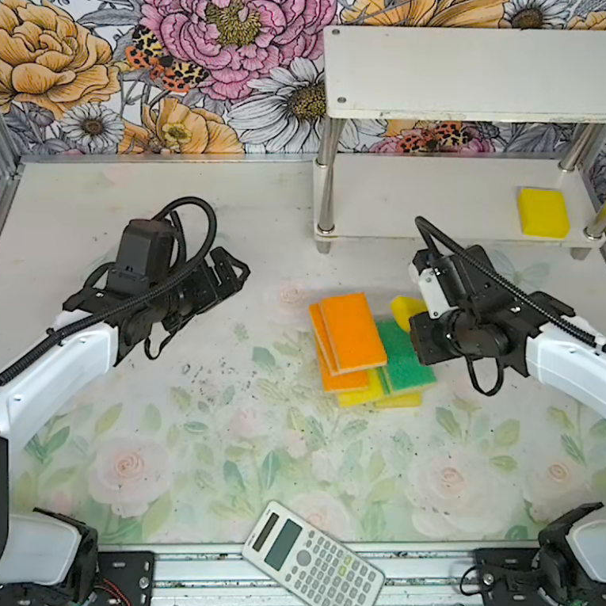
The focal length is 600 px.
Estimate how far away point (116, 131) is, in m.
1.25
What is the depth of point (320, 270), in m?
1.07
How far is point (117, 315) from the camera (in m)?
0.62
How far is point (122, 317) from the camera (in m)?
0.62
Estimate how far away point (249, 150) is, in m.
1.29
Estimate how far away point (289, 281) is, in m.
1.06
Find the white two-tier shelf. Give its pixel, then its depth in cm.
(368, 196), 108.2 cm
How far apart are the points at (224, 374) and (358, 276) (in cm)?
28.9
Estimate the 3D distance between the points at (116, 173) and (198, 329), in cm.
41.9
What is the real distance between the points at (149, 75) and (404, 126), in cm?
52.1
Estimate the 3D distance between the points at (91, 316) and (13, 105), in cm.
75.7
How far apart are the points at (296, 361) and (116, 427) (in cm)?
28.8
